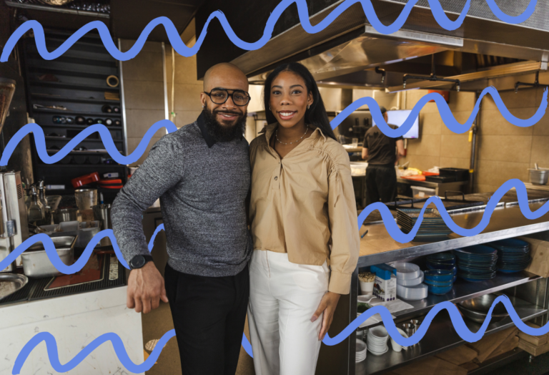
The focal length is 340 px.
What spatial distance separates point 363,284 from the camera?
2035 millimetres

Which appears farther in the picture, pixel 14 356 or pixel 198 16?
pixel 198 16

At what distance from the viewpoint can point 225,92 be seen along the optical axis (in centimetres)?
135

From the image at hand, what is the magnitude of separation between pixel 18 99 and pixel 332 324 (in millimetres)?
2969

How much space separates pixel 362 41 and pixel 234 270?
49.8 inches

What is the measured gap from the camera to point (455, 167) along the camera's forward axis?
5.09 m

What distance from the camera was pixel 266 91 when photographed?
153 cm

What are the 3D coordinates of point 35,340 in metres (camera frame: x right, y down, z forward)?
(-0.91, 0.58, 1.29)

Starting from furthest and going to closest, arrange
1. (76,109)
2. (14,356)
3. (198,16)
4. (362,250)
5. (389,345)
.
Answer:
(76,109) → (198,16) → (389,345) → (362,250) → (14,356)

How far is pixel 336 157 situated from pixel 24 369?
1.45m

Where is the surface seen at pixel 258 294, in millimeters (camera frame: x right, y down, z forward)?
(-70, 467, 1483)

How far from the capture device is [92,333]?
4.50ft

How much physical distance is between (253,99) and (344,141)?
187 centimetres

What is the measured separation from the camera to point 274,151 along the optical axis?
146 cm

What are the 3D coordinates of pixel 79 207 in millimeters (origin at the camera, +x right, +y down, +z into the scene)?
(-1637, 165, 2854)

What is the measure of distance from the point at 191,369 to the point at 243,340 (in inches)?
25.3

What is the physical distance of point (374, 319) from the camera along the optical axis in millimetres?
1925

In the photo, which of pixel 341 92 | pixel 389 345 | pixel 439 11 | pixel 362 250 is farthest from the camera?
pixel 341 92

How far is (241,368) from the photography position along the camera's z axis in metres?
2.36

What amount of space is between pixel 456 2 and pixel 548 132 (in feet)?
11.0

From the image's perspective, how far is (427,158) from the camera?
5566 millimetres

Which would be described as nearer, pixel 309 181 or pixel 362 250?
pixel 309 181
